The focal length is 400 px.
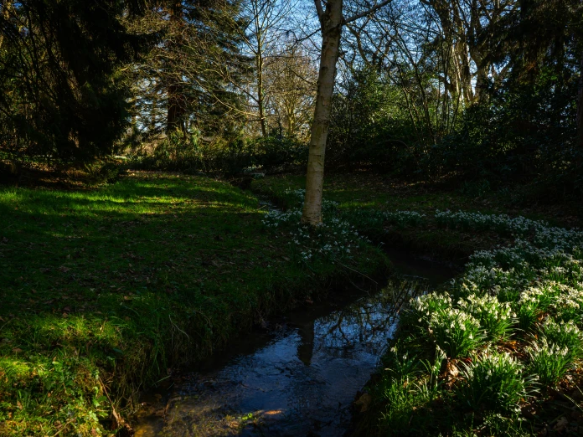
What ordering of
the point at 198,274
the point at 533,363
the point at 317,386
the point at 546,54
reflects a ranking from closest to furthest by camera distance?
the point at 533,363 < the point at 317,386 < the point at 198,274 < the point at 546,54

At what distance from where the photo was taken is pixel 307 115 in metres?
24.7

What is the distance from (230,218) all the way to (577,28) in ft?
40.3

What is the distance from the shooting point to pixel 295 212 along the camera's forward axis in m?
9.24

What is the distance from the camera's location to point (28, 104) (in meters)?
9.89

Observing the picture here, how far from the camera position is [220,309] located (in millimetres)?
4935

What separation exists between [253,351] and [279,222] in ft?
13.2

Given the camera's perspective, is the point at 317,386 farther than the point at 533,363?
Yes

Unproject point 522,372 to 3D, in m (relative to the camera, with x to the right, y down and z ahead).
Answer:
(1.80, 1.20, 3.12)

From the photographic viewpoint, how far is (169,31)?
60.7 ft

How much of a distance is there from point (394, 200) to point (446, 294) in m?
8.83

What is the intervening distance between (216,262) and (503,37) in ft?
44.3

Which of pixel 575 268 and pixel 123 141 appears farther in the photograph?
pixel 123 141

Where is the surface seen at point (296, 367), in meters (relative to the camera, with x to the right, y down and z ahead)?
(0.06, 1.68, 4.48)

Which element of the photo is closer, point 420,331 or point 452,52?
point 420,331

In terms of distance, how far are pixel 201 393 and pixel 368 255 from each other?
4742mm

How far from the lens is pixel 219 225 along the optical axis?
8.53 m

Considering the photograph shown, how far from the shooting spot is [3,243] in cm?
563

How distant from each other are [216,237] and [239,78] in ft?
52.8

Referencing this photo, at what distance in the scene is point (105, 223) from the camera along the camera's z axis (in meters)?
7.66

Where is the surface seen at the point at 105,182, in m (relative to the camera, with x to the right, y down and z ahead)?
(-5.40, -1.06, 11.55)

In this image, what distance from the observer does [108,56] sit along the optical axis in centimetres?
1054

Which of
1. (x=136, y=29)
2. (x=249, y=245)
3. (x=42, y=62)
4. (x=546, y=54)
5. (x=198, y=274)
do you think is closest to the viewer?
(x=198, y=274)
